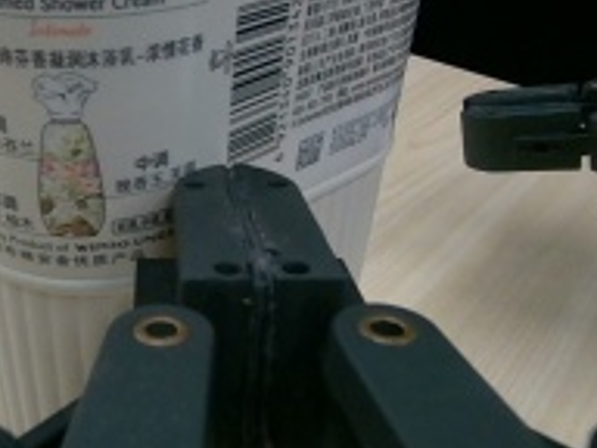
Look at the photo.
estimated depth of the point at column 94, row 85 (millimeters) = 102
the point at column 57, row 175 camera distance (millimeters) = 101
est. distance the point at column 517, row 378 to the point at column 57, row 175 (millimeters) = 208
